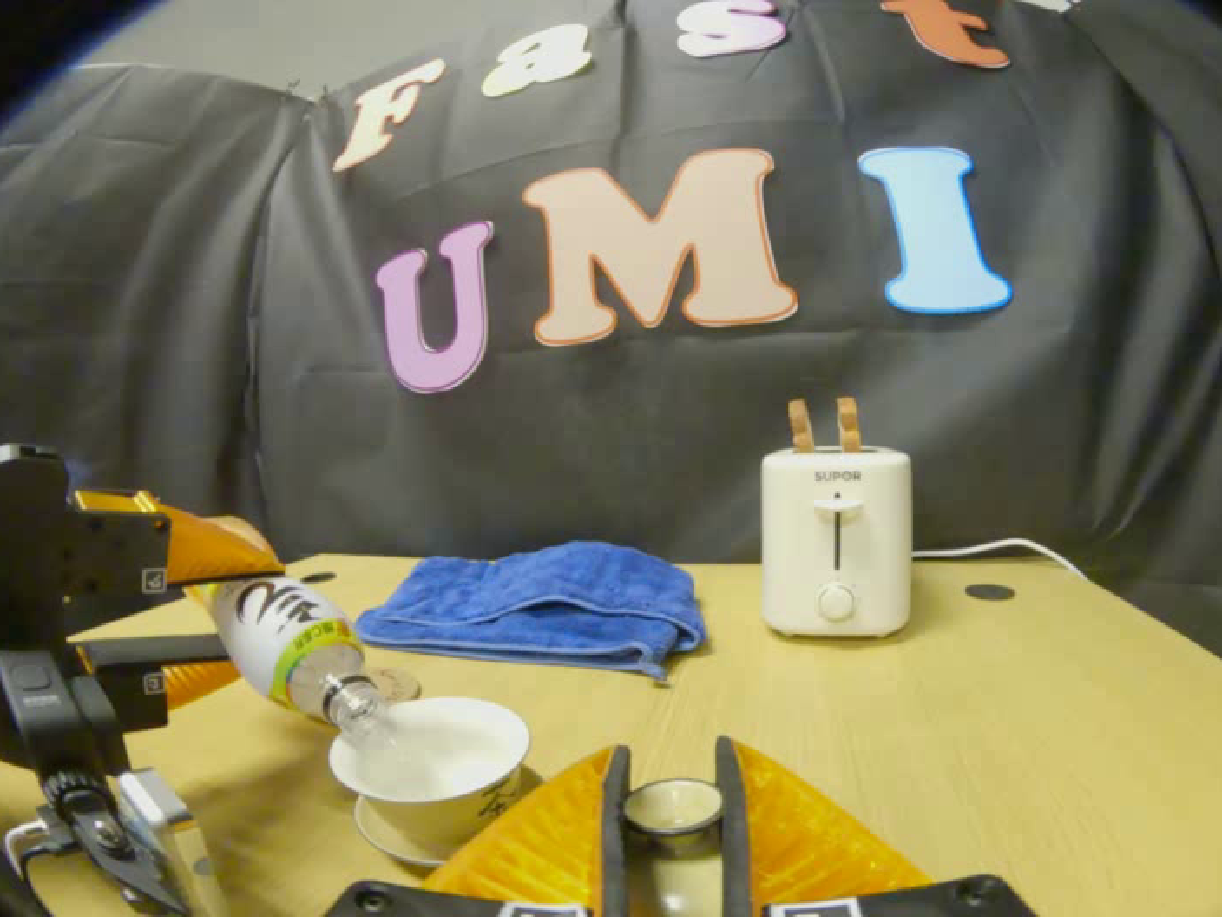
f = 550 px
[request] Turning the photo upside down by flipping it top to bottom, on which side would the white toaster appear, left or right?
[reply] right
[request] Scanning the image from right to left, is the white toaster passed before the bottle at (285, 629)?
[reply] yes
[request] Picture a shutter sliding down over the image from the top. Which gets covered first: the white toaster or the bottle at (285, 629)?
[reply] the white toaster
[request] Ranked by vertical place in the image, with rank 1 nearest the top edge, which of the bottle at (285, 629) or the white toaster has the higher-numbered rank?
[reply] the bottle
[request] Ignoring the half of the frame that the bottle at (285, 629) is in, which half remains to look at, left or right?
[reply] right
